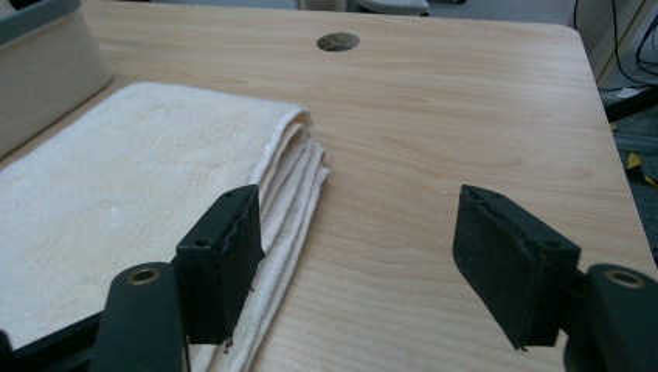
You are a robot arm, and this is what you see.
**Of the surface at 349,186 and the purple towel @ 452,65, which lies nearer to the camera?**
no purple towel in view

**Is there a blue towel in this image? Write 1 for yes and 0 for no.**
0

**Find the towel and give the pixel.**
140,169

